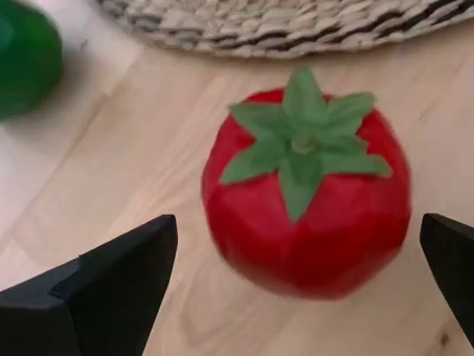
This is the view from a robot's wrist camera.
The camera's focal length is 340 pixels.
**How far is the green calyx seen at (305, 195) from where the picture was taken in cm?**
8.6

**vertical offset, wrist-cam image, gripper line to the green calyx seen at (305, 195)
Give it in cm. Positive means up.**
2.1

